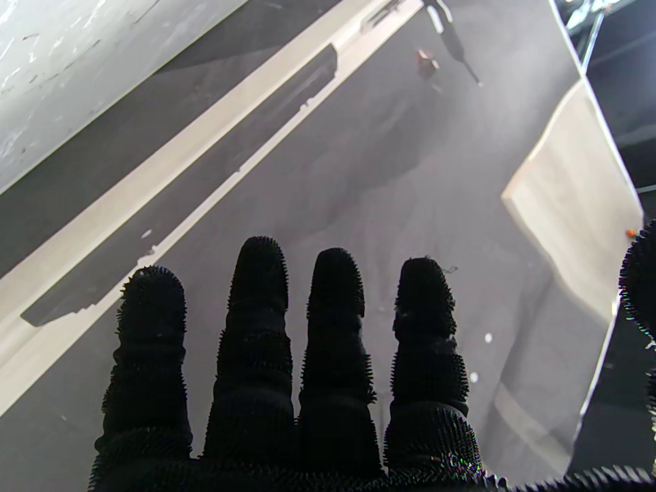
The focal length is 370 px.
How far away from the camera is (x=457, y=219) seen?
768 millimetres

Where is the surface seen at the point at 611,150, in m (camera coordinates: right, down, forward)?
(0.873, -0.293, 1.147)

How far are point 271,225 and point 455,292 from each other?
40.7cm

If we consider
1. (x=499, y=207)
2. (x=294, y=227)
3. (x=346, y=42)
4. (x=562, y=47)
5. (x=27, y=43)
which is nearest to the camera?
(x=27, y=43)

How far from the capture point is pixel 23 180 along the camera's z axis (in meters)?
0.405

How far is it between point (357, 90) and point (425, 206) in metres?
0.249

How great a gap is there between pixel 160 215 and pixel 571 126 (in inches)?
42.60

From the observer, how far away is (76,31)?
29.3 cm

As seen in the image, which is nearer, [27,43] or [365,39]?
[27,43]

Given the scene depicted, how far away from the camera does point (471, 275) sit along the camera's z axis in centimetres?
77.7

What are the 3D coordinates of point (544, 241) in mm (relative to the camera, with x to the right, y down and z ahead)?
(536, -11, 923)

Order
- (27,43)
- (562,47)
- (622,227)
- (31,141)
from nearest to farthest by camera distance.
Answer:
(27,43) < (31,141) < (562,47) < (622,227)

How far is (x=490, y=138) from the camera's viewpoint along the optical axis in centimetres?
84.4

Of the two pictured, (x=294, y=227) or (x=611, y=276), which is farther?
(x=611, y=276)

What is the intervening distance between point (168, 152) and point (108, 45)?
0.511ft

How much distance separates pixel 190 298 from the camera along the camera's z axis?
1.625ft

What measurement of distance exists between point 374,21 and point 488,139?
35.9cm

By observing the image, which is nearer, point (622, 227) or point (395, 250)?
point (395, 250)

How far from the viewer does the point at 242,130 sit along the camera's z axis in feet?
1.787

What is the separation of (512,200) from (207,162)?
27.17 inches

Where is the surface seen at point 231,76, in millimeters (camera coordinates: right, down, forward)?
(-138, -244, 539)

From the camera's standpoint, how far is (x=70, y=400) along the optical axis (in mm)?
413

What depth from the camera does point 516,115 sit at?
0.900 metres
